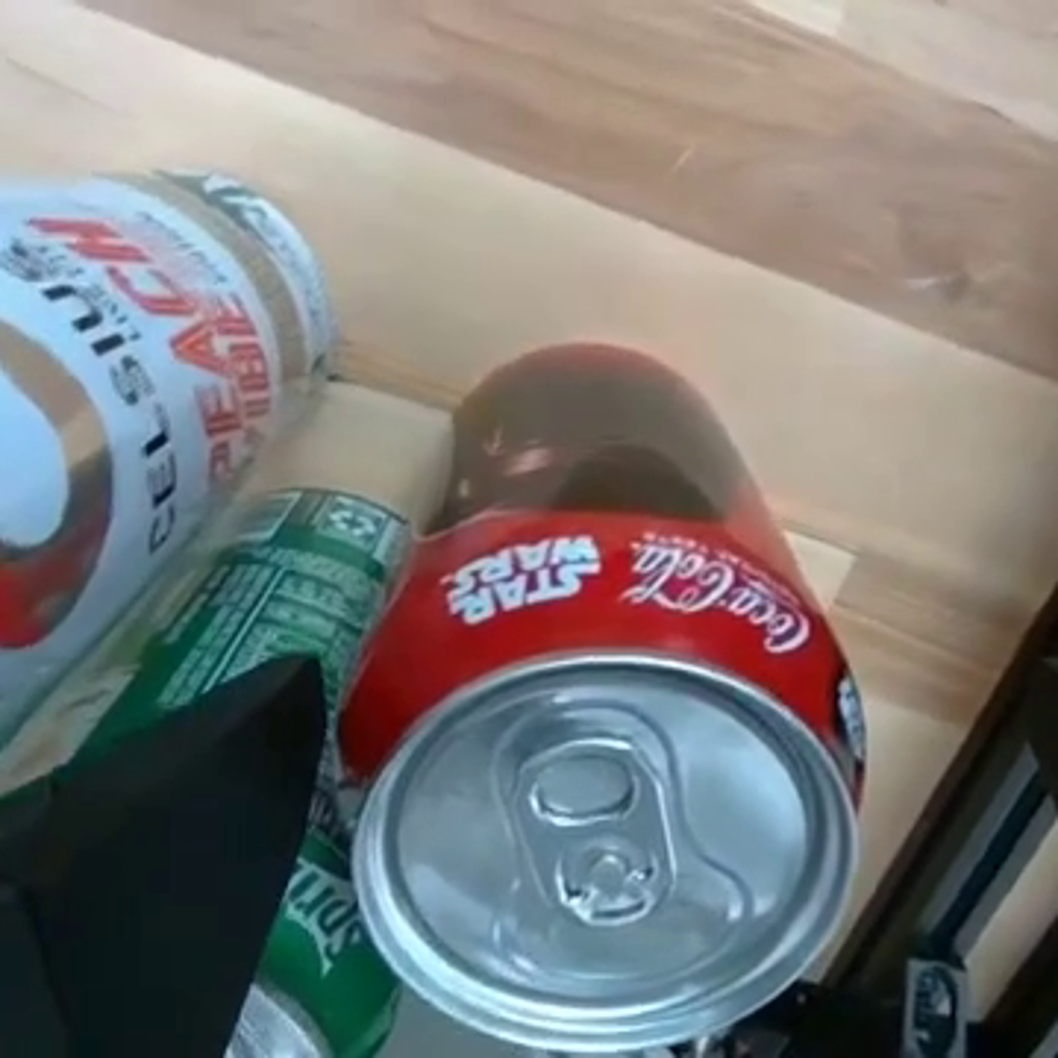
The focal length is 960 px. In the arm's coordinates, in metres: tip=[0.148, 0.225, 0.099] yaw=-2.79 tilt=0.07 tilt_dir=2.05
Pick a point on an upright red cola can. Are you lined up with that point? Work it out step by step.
Upright red cola can: pixel (609, 780)
Going straight down, the gripper lands at: (704, 687)
Gap right in the picture ~ -0.011 m
Gap up in the picture ~ -0.007 m
Picture right, in the arm's axes = (cos(yaw), sin(yaw)) = (cos(-2.79), sin(-2.79)) = (-0.939, -0.344)
Picture up, in the arm's axes = (-sin(yaw), cos(yaw)) = (0.344, -0.939)
Move = gap right * picture right + gap up * picture up = -0.011 * (-0.939, -0.344) + (-0.007) * (0.344, -0.939) = (0.008, 0.010) m
Target = tip + move = (0.148, 0.225) + (0.008, 0.010) = (0.156, 0.235) m
Distance to move = sqrt(0.008**2 + 0.010**2) = 0.013 m
Lined up (within 0.02 m)? 0.013 < 0.02, so yes
